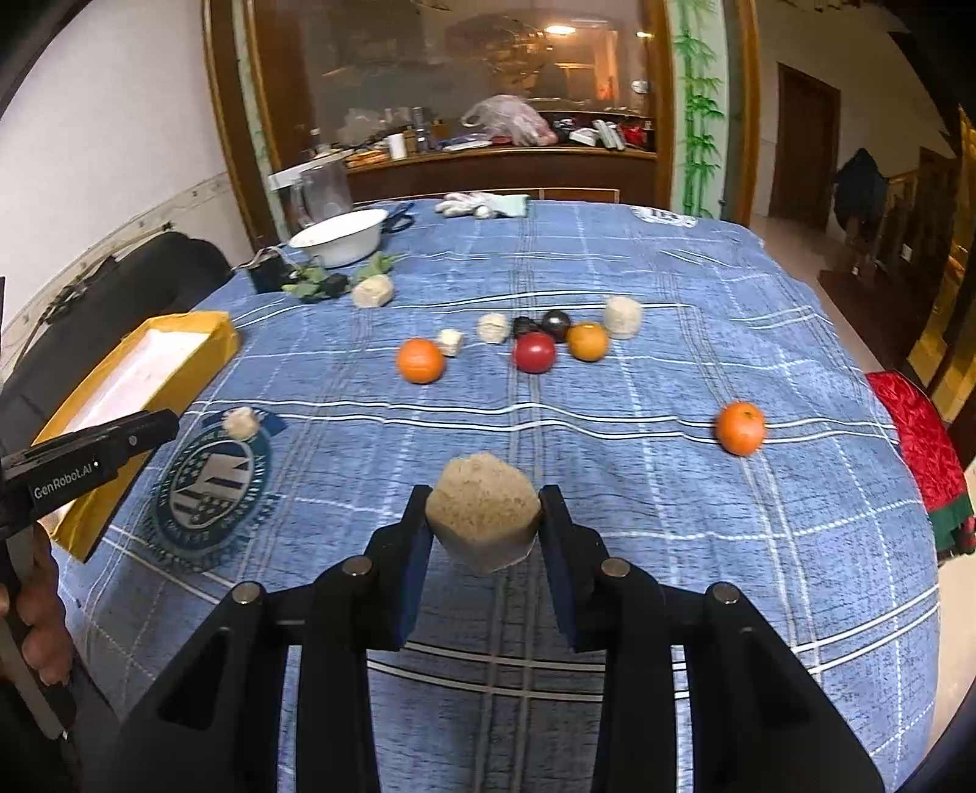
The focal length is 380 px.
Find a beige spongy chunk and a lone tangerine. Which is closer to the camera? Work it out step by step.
Beige spongy chunk: pixel (482, 509), depth ≈ 10.3 cm
Lone tangerine: pixel (740, 428), depth ≈ 19.0 cm
Compare the depths: 10.3 < 19.0
Closer: beige spongy chunk
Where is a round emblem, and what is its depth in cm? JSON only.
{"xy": [210, 484], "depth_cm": 22.3}
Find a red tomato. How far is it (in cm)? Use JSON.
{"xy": [534, 352], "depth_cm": 26.6}
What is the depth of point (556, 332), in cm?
29.4
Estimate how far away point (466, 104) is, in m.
0.86
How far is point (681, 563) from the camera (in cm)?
15.9
